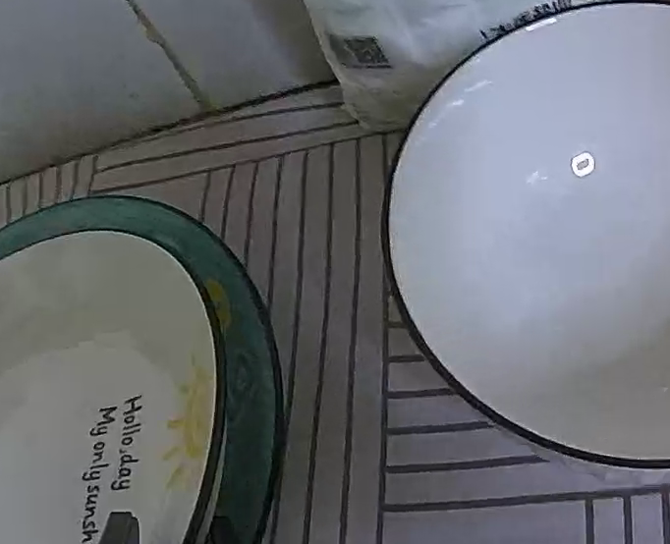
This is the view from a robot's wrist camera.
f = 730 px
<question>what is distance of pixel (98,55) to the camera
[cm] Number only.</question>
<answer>29.0</answer>
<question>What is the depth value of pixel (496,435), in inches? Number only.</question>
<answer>7.6</answer>
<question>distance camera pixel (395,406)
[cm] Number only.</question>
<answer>20.7</answer>
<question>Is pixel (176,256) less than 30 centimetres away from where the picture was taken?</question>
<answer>Yes.</answer>
